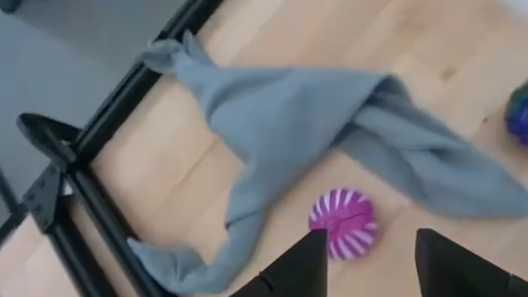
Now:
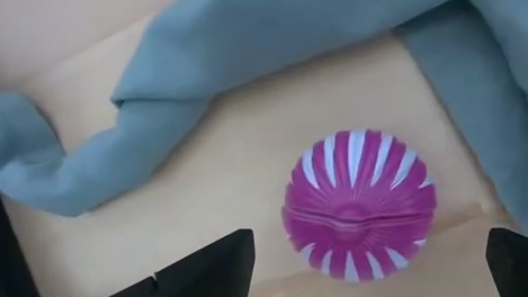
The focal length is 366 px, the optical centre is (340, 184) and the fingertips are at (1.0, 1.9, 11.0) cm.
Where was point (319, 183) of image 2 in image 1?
[316, 217]
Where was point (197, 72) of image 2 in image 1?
[258, 197]
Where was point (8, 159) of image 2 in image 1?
[186, 274]
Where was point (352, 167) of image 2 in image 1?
[327, 204]
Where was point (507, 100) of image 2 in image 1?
[389, 154]
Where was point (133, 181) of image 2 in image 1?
[243, 260]
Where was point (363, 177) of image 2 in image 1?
[332, 206]
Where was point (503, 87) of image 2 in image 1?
[386, 149]
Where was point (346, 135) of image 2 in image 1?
[323, 195]
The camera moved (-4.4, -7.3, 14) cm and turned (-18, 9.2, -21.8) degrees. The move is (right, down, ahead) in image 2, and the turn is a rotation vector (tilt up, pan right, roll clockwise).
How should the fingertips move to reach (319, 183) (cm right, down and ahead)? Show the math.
Match in image 1: (316, 217)
Lens distortion: small
With the camera's turn undone = (316, 217) rotated by (18, -9.2, 21.8) degrees = (267, 79)
Shift in y = 79 - 183 = -104 px
Pixels from centre = 79 - 184 = -105 px
Depth = (focal length * move down - pixels from centre * move ahead) / shift = (366 * (-7.3) - (-105) * 14) / (-104) = (-2671.8 - (-1470)) / (-104) = -1201.8 / (-104) = 11.6 cm
Right of the camera = (x - centre x) * depth / focal length = (319 - 340) * 11.6 / 366 = -0.7 cm
Down from the camera = (y - centre y) * depth / focal length = (183 - 184) * 11.6 / 366 = 0.0 cm
From the fingertips = (right, down, depth) - fingertips = (-0.7, 0.0, 11.6) - (1.0, 1.9, 11.0) = (-1.7, -1.9, 0.6) cm
Between the fingers? maybe
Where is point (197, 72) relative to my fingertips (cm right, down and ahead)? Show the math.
Match in image 1: (258, 197)
Lens distortion: small
With the camera's turn undone = (258, 197) rotated by (18, -9.2, 21.8) degrees = (212, 32)
Shift in y = 32 - 72 = -40 px
Pixels from centre = 32 - 184 = -152 px
Depth = (focal length * move down - pixels from centre * move ahead) / shift = (366 * (-7.3) - (-152) * 14) / (-40) = (-2671.8 - (-2128)) / (-40) = -543.8 / (-40) = 13.6 cm
Right of the camera = (x - centre x) * depth / focal length = (197 - 340) * 13.6 / 366 = -5.3 cm
Down from the camera = (y - centre y) * depth / focal length = (72 - 184) * 13.6 / 366 = -4.2 cm
From the fingertips = (right, down, depth) - fingertips = (-5.3, -4.2, 13.6) - (1.0, 1.9, 11.0) = (-6.3, -6.1, 2.6) cm
Between the fingers? no
